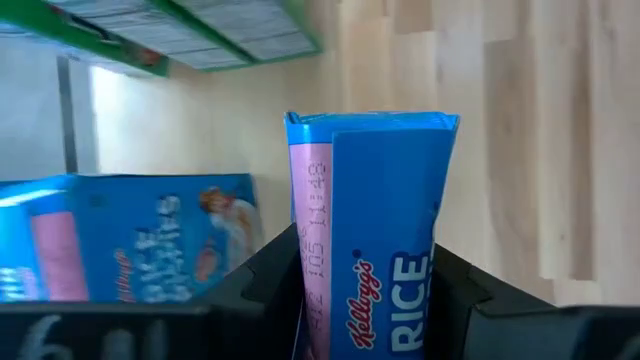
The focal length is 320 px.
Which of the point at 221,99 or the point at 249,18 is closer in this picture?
the point at 249,18

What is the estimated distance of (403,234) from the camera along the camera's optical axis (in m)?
0.066

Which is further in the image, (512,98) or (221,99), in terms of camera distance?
(512,98)

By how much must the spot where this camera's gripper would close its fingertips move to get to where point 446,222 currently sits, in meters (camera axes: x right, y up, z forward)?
(0.116, -0.021, 0.218)

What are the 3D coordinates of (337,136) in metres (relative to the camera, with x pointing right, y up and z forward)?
(0.003, 0.009, 0.063)

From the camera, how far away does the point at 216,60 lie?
19.9 centimetres

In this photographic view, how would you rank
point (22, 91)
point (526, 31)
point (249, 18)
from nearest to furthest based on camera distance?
1. point (249, 18)
2. point (526, 31)
3. point (22, 91)

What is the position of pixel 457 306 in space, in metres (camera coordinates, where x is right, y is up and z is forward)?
(0.026, -0.024, 0.062)

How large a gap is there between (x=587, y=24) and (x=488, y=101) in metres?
0.103

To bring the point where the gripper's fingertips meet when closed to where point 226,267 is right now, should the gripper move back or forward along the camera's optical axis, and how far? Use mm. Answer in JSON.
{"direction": "forward", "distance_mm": 65}

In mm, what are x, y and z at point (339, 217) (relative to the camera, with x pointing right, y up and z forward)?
(4, -7, 66)

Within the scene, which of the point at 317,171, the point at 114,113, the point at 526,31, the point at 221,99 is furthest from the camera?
the point at 526,31

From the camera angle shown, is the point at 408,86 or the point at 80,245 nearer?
the point at 80,245

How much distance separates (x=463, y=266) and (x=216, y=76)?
204 mm

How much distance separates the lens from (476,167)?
0.318 meters

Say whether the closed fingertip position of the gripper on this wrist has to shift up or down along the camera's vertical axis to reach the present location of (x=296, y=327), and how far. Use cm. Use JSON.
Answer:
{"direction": "down", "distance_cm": 1.8}

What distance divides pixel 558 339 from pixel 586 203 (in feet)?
1.096

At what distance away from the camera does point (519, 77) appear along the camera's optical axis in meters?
0.305

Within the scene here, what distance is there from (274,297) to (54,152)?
6.622ft

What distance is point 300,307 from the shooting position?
8.8 centimetres

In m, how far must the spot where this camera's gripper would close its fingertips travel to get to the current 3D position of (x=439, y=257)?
0.036

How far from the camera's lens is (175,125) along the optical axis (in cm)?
23.2

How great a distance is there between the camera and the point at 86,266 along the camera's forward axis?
0.344 feet

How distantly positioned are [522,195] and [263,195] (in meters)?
0.249

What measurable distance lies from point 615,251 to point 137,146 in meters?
0.418

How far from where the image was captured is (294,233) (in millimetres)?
97

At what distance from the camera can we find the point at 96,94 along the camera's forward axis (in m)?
0.250
